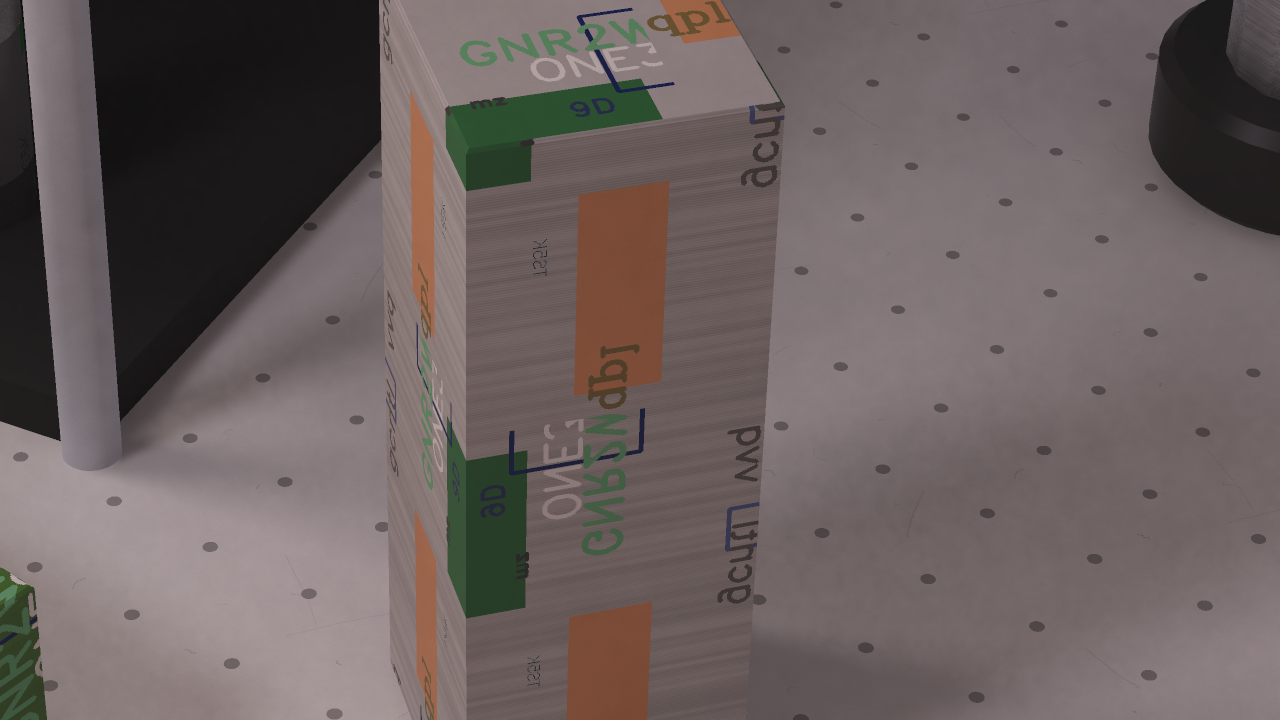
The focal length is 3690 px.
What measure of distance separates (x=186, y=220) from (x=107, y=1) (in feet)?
0.386

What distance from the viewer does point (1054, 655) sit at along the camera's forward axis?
3.040ft

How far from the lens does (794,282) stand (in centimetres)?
104.7

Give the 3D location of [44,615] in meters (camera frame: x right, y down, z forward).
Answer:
(-0.150, 0.064, 0.927)

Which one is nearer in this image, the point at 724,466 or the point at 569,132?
the point at 569,132

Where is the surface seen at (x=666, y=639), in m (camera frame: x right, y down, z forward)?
(0.006, 0.063, 0.837)

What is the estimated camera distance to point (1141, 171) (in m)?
1.095

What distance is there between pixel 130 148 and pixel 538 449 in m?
0.310

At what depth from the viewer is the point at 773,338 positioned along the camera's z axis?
3.366 feet

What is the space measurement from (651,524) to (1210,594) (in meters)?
0.197

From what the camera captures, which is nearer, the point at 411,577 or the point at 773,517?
the point at 411,577

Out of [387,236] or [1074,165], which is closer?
[387,236]

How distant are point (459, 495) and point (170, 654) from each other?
0.148 metres

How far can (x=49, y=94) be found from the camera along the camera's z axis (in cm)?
89.9

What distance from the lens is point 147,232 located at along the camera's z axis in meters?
1.031

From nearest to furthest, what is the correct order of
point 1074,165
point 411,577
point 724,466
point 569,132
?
point 569,132, point 724,466, point 411,577, point 1074,165

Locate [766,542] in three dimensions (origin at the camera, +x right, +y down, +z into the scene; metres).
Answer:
(0.033, 0.047, 0.958)

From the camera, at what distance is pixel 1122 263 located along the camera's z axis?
1.058 m

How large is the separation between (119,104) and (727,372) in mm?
343

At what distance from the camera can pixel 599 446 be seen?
2.611 feet

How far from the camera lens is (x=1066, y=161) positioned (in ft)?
3.602

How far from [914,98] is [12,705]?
39.1 centimetres

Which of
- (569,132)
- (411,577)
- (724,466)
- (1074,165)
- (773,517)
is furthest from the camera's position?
(1074,165)
